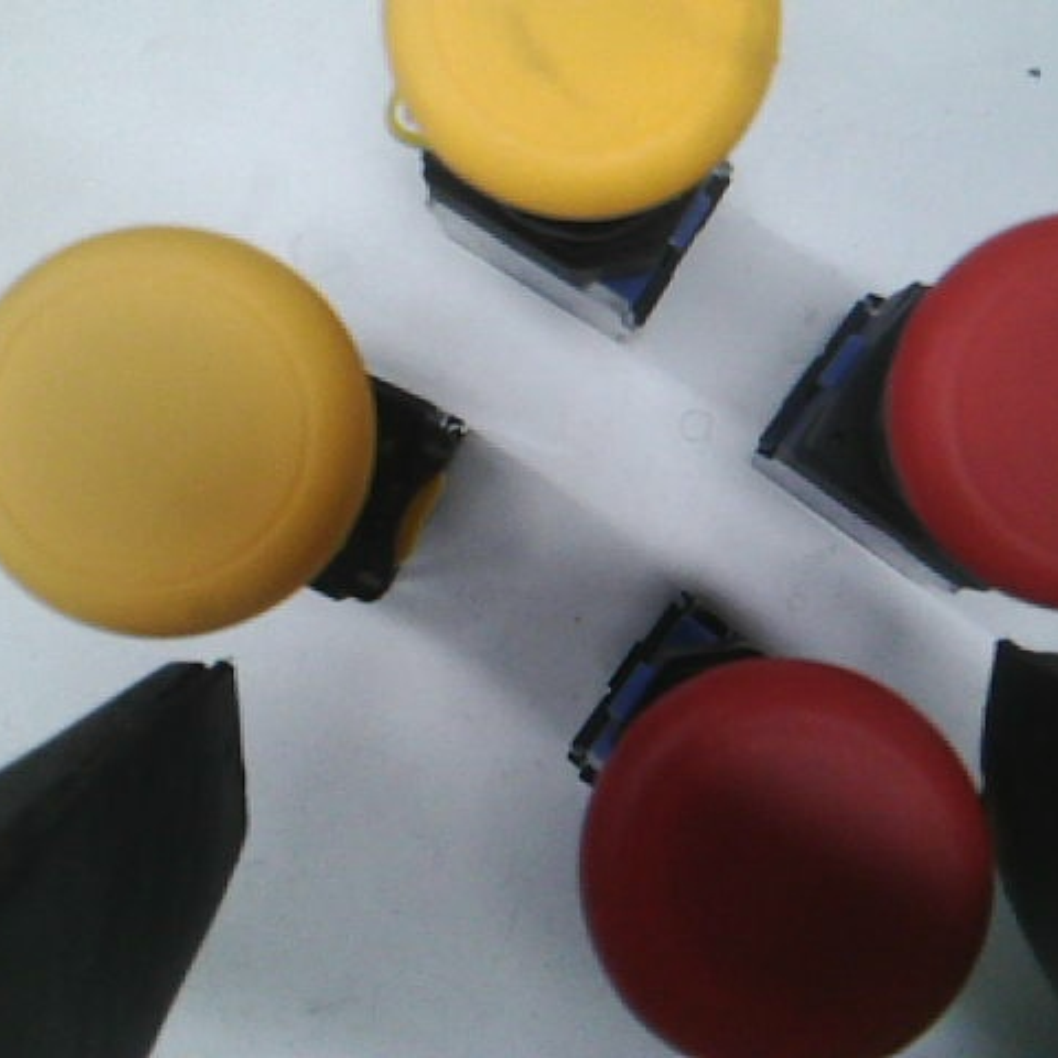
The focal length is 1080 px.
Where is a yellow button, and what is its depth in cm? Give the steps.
Position in the image: (166, 419)
Endpoints: (164, 228), (164, 633)
Size in pixels = 633 - 228 = 405 px
Real size ≈ 3.7 cm
Distance = focal length · real size / size in pixels = 1080 · 3.7 / 405 = 9.9 cm
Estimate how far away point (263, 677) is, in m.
0.171
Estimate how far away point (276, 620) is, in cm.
17.2
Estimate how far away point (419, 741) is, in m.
0.172
